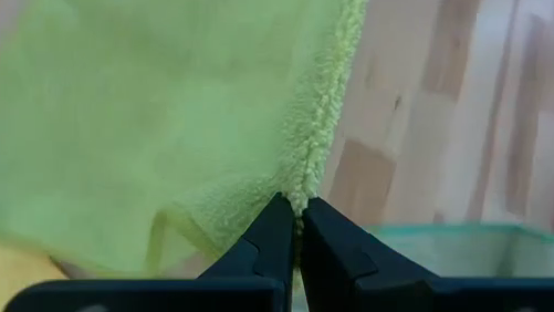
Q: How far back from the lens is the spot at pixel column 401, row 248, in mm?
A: 271 mm.
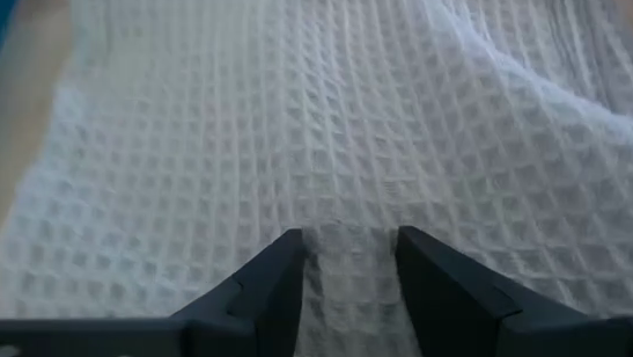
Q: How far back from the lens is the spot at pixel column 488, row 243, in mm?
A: 107 mm.
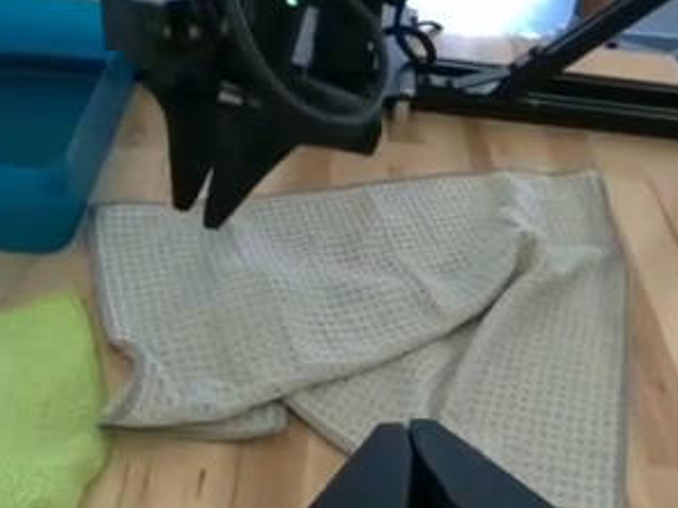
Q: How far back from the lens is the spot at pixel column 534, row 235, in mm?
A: 528 mm.
